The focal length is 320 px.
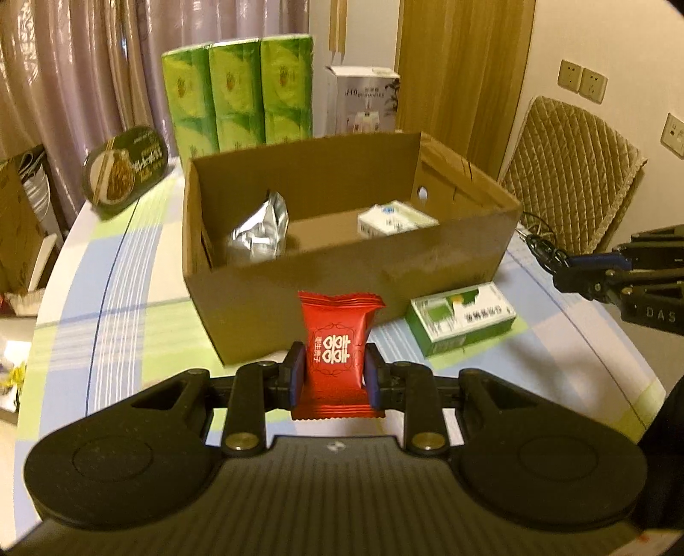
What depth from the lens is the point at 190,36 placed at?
102.5 cm

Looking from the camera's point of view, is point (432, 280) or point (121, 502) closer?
point (121, 502)

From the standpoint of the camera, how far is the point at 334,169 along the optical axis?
426mm

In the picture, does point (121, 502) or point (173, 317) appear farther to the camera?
point (173, 317)

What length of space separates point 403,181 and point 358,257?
0.928ft

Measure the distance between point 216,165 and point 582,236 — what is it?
2.930 ft

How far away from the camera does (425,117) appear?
2.601 feet

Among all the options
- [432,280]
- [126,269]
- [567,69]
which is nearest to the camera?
[432,280]

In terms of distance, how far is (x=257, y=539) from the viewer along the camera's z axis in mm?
35

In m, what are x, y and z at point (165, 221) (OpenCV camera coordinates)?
(-0.280, -0.083, 0.465)

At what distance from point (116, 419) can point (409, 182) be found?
0.50m

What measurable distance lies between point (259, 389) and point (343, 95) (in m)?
0.60

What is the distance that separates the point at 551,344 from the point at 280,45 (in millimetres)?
572

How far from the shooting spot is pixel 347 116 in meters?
0.58

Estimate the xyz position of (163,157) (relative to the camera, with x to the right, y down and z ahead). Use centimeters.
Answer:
(-35.5, -23.6, 55.5)

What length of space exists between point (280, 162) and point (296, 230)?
10.2 centimetres

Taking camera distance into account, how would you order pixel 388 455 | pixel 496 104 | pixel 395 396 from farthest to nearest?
pixel 496 104
pixel 395 396
pixel 388 455

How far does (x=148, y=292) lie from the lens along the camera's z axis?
35.7cm

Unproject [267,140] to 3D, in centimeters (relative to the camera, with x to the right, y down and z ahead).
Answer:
(-12.3, -23.5, 52.6)

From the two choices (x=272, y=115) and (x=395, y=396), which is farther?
(x=272, y=115)

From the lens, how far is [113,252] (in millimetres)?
406

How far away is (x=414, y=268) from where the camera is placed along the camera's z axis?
29.0 cm

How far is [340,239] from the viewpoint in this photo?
17.37 inches
